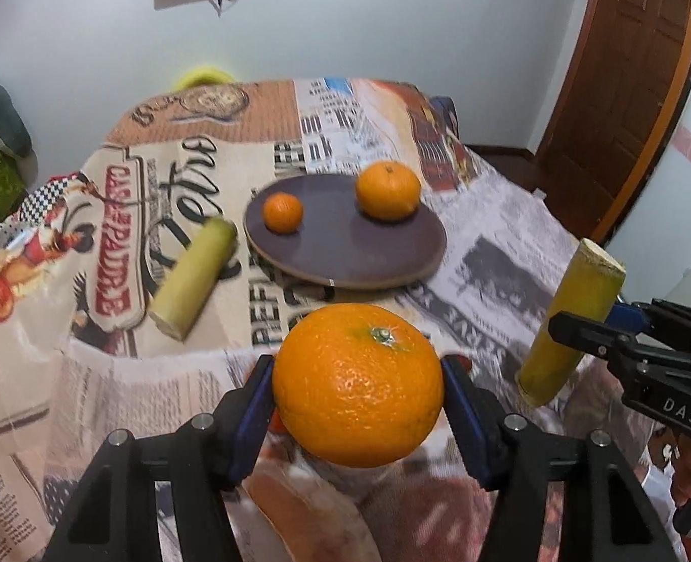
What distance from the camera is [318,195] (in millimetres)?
330

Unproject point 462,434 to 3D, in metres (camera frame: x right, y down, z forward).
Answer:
(0.034, 0.046, 0.080)

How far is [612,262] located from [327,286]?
207mm

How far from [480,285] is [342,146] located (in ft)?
0.90

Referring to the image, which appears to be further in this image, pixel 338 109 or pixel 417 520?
pixel 338 109

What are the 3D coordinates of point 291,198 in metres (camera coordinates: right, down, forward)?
(-0.050, -0.076, 0.276)

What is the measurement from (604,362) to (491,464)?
27.6cm

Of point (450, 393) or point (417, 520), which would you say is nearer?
point (450, 393)

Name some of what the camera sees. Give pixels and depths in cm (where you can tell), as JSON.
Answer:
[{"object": "bigger orange", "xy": [388, 189], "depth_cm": 29.1}, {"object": "dark round plate", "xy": [344, 254], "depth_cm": 27.6}, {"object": "wooden door", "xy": [627, 87]}]

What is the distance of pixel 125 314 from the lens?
0.21 metres

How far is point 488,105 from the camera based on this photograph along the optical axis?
4.938ft

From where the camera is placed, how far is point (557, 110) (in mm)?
1487

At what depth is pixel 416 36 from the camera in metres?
1.08

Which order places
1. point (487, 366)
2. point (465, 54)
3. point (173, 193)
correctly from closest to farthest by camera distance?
point (487, 366) < point (173, 193) < point (465, 54)

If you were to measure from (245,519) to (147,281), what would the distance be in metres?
0.21

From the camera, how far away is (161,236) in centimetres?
26.5

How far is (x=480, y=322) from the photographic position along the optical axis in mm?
247

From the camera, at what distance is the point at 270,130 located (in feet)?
1.44
